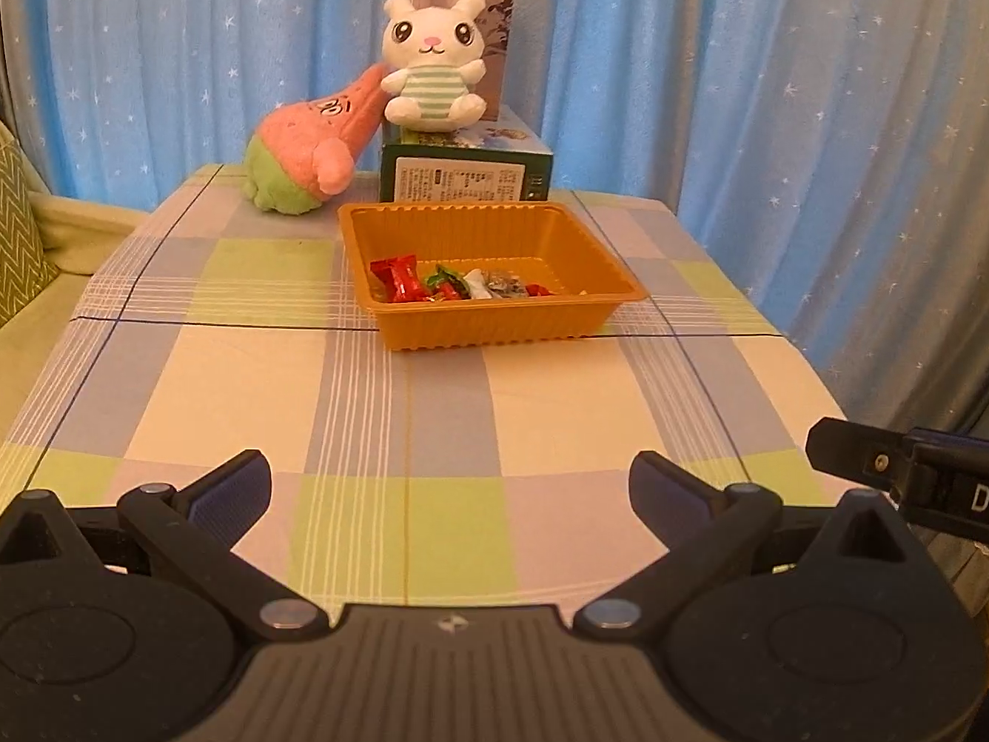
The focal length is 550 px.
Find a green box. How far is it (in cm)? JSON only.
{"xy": [492, 158], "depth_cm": 63.8}
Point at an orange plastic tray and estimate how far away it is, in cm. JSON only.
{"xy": [537, 241], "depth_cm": 67.4}
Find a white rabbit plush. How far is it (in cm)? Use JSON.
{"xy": [434, 48], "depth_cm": 59.6}
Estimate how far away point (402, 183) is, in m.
0.641
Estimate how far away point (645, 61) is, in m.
0.844
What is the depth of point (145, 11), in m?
0.930
